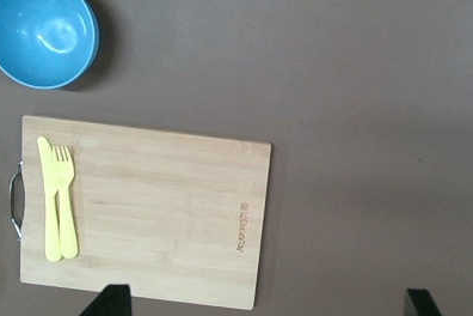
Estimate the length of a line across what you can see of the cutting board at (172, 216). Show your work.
True size ≈ 32.8 cm
Endpoints: (23, 199), (263, 227)
Apparent size = sqrt((263 - 23)^2 + (227 - 199)^2) = 242 px
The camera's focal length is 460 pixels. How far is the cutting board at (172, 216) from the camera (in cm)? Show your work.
Distance = focal length * true size / apparent size = 460 * 32.8 / 242 = 62.3 cm
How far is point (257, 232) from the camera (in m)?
0.632
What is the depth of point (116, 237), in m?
0.634
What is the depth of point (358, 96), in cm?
61.4
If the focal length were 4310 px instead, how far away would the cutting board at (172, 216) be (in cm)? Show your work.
Distance = focal length * true size / apparent size = 4310 * 32.8 / 242 = 584.2 cm
